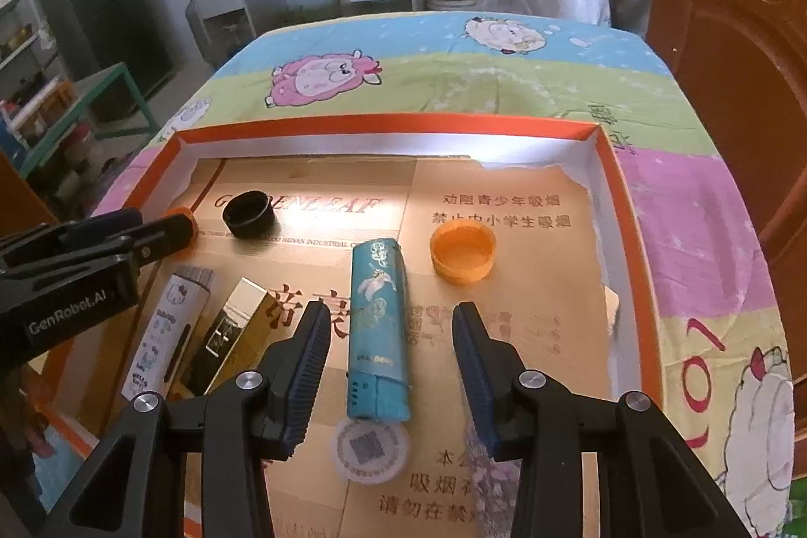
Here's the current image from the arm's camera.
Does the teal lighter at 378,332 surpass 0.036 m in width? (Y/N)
N.
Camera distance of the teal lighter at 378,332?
Approximately 0.132 m.
